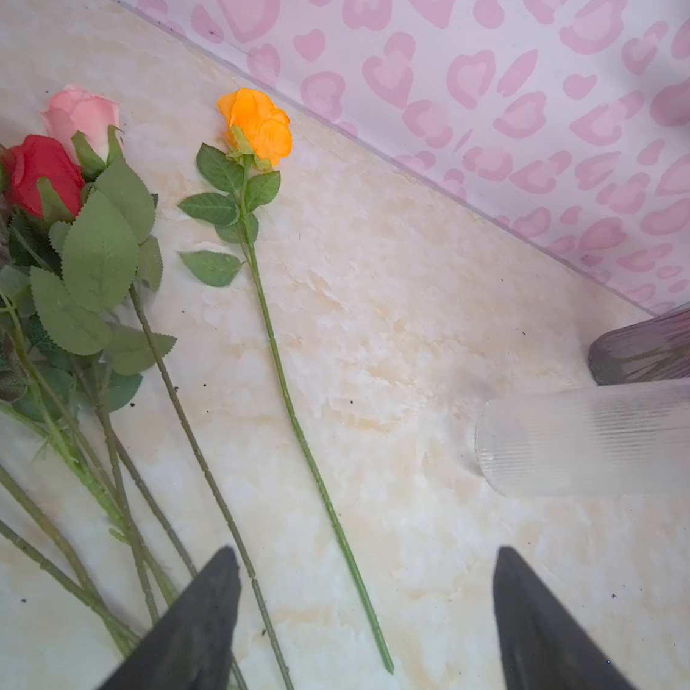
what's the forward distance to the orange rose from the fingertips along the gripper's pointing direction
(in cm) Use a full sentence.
The along-axis distance from the fingertips to the orange rose works out to 37.8 centimeters.
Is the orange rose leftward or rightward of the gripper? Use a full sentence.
The orange rose is positioned to the gripper's left.
